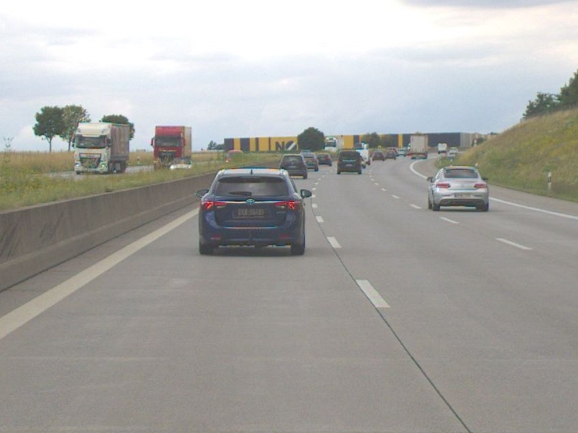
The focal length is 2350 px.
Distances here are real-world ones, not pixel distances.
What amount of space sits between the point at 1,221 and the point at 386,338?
7821 mm

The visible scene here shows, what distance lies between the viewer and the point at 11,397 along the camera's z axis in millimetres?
15407

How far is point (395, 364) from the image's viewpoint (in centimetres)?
1808

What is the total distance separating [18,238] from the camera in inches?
1130

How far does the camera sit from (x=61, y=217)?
33.9 meters

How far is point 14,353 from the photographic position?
18.8 m

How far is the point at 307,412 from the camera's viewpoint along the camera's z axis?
14561 mm

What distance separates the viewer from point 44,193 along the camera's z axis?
114 feet

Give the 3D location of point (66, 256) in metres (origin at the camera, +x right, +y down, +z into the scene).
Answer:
(-3.19, 0.56, 33.60)

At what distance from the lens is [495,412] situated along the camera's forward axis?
1462 centimetres

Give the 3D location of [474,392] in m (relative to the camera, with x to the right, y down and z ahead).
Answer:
(1.25, 1.18, 15.73)

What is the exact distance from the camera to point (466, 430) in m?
13.6

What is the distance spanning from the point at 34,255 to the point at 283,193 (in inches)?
313

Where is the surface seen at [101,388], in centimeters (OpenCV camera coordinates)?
(-128, 117, 1604)

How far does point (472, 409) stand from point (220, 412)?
162cm

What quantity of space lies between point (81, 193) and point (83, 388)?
23880 mm

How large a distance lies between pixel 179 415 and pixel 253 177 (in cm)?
2271

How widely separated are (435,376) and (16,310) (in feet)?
25.3
